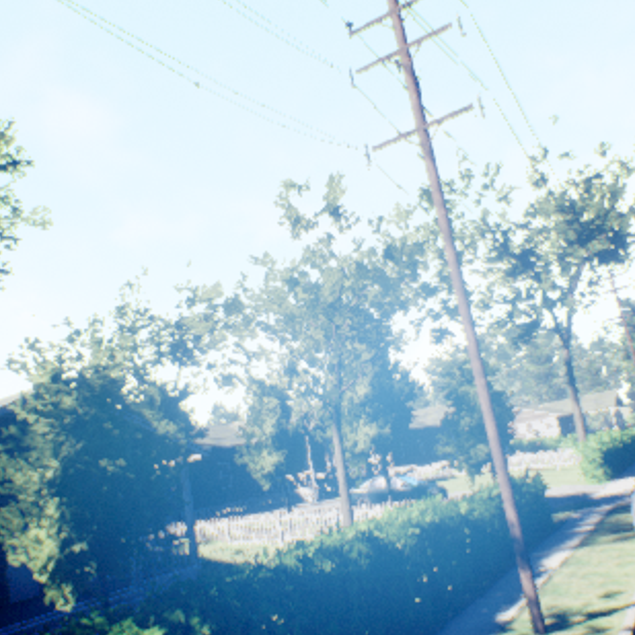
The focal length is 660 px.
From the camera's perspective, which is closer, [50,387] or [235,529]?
[50,387]

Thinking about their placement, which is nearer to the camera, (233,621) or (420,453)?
(233,621)

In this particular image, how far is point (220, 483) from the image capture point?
41.2 meters

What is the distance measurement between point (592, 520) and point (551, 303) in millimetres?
24284

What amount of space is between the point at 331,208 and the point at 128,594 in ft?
38.4

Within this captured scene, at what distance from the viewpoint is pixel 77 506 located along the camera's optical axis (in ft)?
38.7

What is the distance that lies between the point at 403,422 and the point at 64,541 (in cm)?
1835

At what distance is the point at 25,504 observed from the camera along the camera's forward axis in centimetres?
1243

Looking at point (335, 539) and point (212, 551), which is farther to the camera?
point (212, 551)

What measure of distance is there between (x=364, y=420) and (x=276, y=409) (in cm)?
495

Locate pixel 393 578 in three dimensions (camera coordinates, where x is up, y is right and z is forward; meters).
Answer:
(-4.36, 1.27, 10.88)

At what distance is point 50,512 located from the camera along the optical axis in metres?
11.3

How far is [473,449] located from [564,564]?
969cm

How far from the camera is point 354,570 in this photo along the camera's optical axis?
1005 centimetres

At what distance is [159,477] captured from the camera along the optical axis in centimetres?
1289

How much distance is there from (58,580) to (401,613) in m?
5.89

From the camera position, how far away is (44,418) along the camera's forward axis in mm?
11784

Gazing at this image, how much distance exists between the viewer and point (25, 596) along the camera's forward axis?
21.0m

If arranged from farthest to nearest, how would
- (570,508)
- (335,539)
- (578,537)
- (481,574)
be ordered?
(570,508) > (578,537) > (481,574) > (335,539)

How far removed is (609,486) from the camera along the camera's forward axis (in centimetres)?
3162

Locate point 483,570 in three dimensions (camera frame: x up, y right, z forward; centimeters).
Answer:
(-581, 381, 1492)

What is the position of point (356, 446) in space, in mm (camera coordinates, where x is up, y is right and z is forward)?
(-5289, 1589, 26496)

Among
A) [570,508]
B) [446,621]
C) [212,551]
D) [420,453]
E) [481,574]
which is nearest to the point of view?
[446,621]
